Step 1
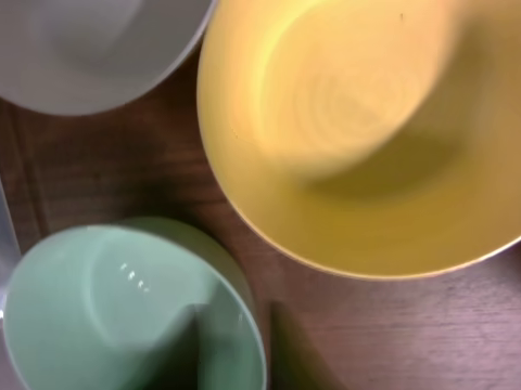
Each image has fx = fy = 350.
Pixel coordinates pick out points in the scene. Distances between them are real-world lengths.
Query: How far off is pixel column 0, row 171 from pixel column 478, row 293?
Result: Around 250 millimeters
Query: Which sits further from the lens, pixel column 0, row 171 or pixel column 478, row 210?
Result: Pixel column 0, row 171
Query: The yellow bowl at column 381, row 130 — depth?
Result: Around 156 millimeters
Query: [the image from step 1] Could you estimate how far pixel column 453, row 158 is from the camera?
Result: Around 153 millimeters
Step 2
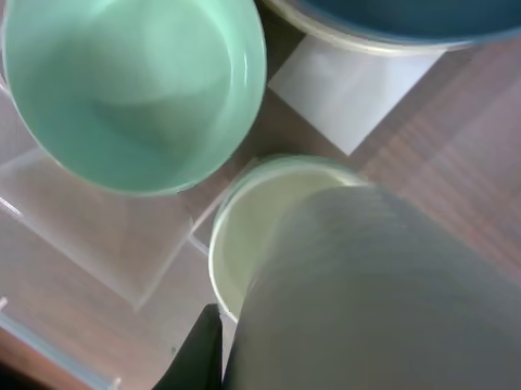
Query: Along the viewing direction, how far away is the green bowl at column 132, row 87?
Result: Around 198 millimeters
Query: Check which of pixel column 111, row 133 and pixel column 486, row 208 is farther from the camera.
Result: Pixel column 486, row 208
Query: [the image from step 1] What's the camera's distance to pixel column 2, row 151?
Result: Around 175 millimeters
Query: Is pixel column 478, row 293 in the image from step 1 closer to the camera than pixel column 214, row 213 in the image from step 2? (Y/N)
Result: Y
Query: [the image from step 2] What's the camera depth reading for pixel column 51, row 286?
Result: Around 260 millimeters
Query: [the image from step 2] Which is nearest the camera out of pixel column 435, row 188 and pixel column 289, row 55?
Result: Pixel column 289, row 55
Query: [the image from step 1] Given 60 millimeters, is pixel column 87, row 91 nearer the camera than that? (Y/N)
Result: N
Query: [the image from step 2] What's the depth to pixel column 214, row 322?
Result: Around 80 millimeters
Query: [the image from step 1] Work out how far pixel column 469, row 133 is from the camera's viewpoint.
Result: Around 149 millimeters
